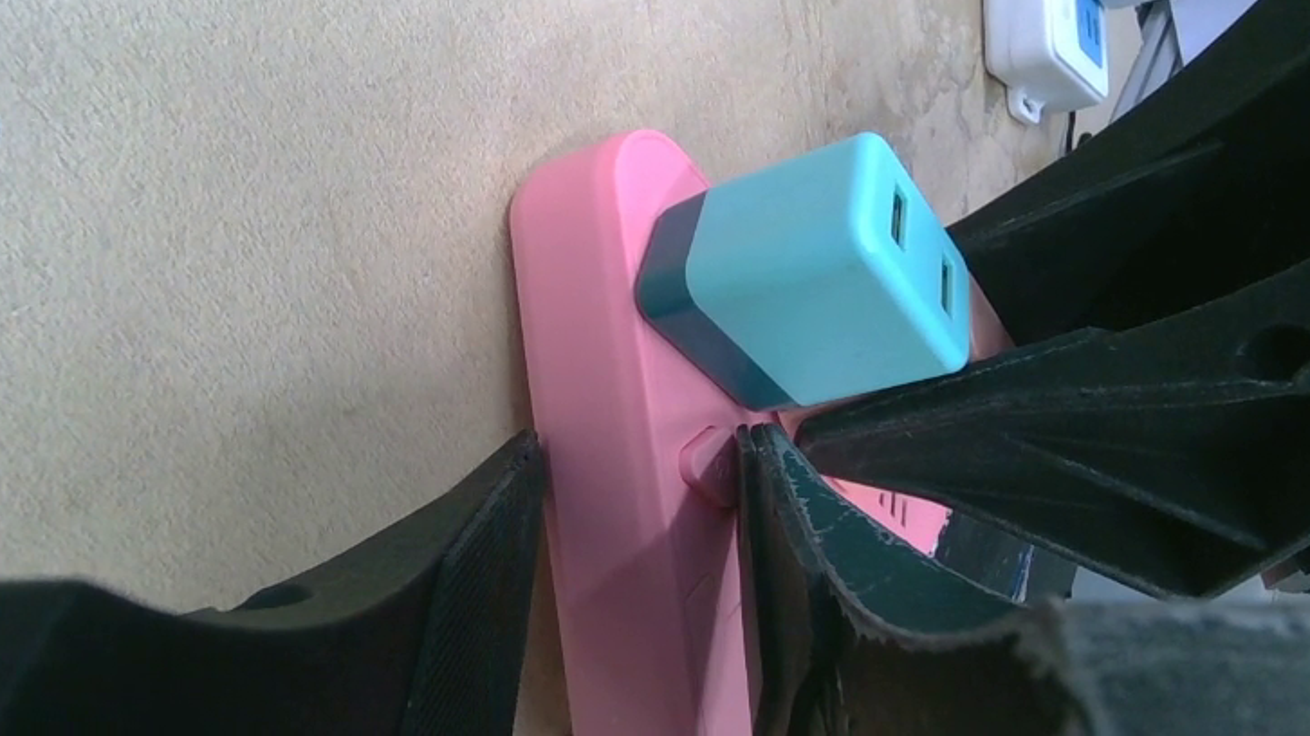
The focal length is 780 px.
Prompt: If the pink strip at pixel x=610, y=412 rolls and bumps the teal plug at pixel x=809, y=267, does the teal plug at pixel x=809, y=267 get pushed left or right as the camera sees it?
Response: Right.

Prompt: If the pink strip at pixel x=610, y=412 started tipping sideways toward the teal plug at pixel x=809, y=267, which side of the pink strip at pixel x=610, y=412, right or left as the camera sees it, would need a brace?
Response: Right.

